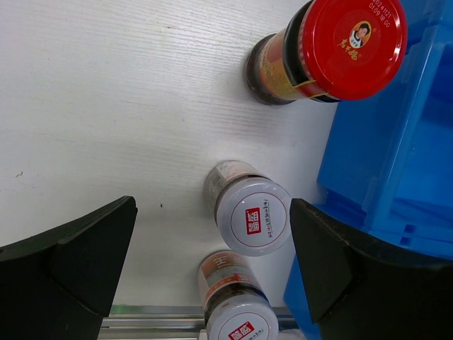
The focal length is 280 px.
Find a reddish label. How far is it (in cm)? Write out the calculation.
Position in the image: (252, 214)
Endpoints: (252, 208), (254, 233)
Apparent span = √((254 - 252)² + (233 - 208)²) = 25 px
True span ≈ 2.0 cm
Distance = focal length × true span / apparent span = 280 × 2.0 / 25 = 22.4 cm
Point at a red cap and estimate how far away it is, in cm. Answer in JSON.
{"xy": [352, 39], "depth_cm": 15.4}
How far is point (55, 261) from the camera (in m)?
0.080
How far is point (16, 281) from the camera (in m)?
0.066
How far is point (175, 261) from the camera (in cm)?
30.6
